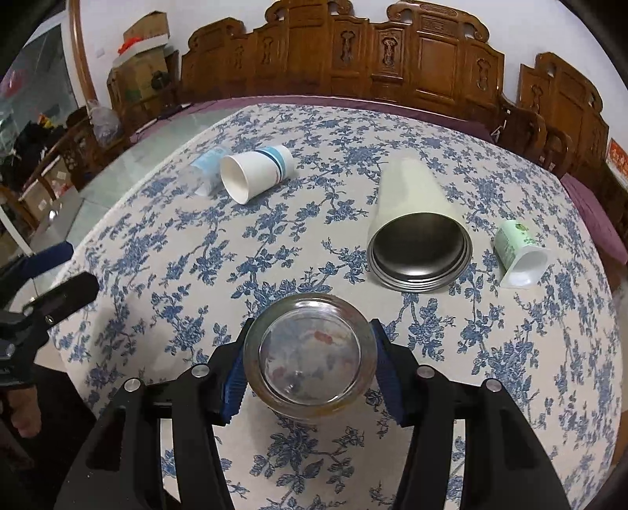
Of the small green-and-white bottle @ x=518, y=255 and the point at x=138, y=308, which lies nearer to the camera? The small green-and-white bottle @ x=518, y=255.
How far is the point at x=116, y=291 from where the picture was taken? 9.2 inches.
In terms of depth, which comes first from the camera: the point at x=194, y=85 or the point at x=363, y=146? The point at x=363, y=146.
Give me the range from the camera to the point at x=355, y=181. 13.0 inches.
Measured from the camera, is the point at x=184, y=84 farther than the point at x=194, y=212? Yes.
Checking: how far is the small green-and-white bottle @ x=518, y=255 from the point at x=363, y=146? 12.8 inches.
